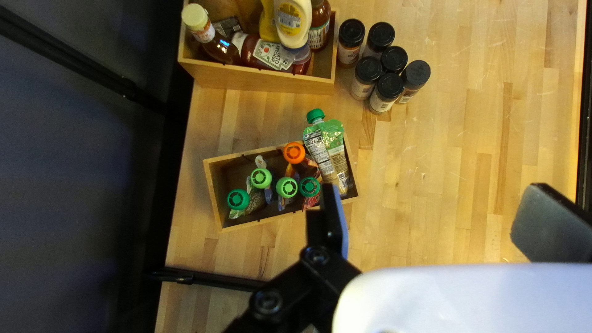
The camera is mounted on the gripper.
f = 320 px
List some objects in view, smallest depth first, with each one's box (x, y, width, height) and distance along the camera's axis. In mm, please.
- spice jar: [395, 60, 36, 44]; 537 mm
- spice jar: [369, 73, 35, 41]; 542 mm
- spice jar: [381, 46, 27, 28]; 546 mm
- spice jar: [350, 57, 32, 44]; 547 mm
- spice jar: [362, 22, 33, 38]; 552 mm
- spice jar: [337, 18, 28, 50]; 560 mm
- green food pouch: [303, 109, 47, 87]; 574 mm
- spice jar: [308, 0, 23, 52]; 575 mm
- small wooden box: [178, 0, 160, 95]; 588 mm
- food pouch with cap: [251, 155, 27, 49]; 588 mm
- yellow mustard bottle: [259, 0, 21, 43]; 590 mm
- food pouch with cap: [298, 177, 23, 35]; 594 mm
- green food pouch: [227, 176, 40, 43]; 595 mm
- ketchup bottle: [232, 32, 78, 43]; 609 mm
- food pouch with cap: [276, 164, 24, 47]; 615 mm
- food pouch with cap: [229, 176, 37, 43]; 622 mm
- small wooden box: [203, 137, 155, 95]; 646 mm

